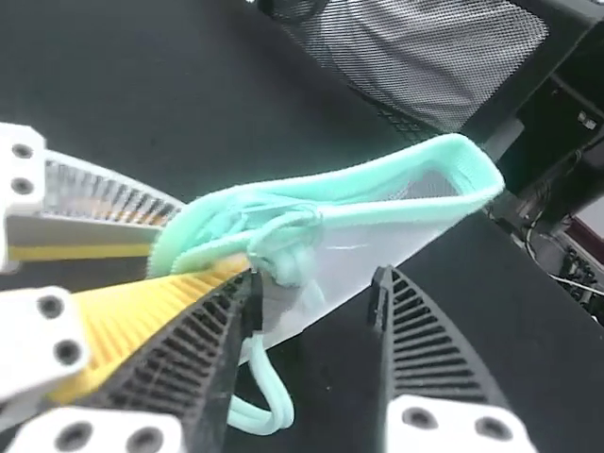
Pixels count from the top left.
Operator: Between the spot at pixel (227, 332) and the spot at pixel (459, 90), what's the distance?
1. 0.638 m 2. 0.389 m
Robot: 1.
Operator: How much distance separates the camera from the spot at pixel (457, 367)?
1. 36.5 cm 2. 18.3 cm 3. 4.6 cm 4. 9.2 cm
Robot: 4.
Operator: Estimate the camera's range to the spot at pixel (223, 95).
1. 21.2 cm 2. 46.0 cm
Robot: 2.
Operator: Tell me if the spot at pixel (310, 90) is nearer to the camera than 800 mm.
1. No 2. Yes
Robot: 2.
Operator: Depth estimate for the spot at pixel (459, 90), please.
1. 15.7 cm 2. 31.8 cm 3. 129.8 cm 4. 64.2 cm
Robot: 4.
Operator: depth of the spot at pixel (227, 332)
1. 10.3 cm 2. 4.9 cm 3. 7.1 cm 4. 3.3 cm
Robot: 1.
